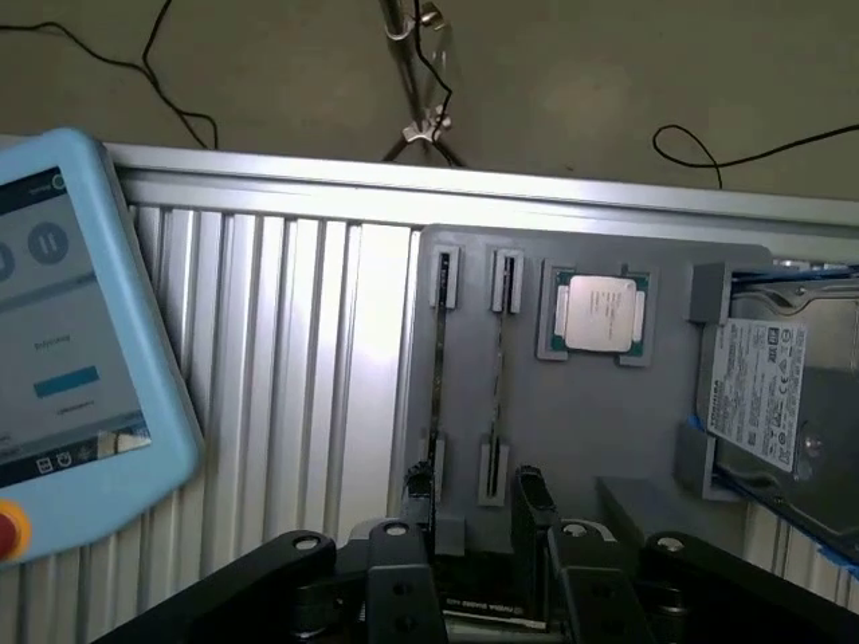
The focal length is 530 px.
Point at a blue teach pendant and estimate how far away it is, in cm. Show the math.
Location: (67, 336)
Edge pixels: (101, 145), (101, 537)
Apparent span = 537 - 145 = 392 px
True span ≈ 22.1 cm
Distance = focal length × true span / apparent span = 530 × 22.1 / 392 = 29.9 cm
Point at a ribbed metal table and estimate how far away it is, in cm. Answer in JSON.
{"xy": [295, 364], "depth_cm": 32.5}
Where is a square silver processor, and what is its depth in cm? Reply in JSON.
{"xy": [599, 315], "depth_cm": 29.7}
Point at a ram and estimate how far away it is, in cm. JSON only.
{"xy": [440, 381], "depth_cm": 31.3}
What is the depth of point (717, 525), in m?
0.312
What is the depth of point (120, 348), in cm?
28.9
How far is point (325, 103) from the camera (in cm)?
115.3
